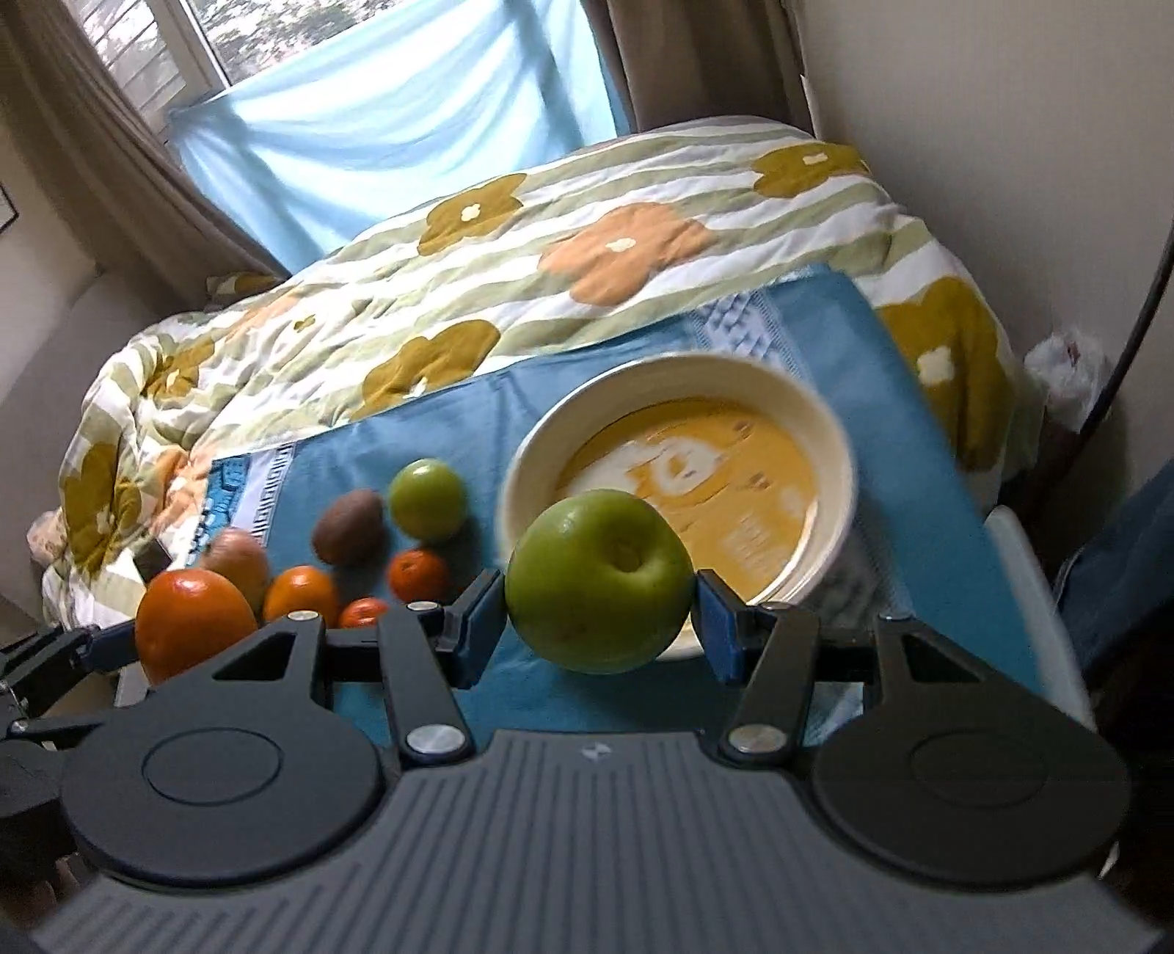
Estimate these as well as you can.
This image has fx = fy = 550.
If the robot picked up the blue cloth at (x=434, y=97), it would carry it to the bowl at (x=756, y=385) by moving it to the right in the frame.
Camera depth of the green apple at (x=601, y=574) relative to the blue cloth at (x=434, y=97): closer.
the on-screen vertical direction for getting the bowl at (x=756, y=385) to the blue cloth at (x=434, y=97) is up
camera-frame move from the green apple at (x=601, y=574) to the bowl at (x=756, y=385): 10 cm right, 7 cm up and 22 cm forward
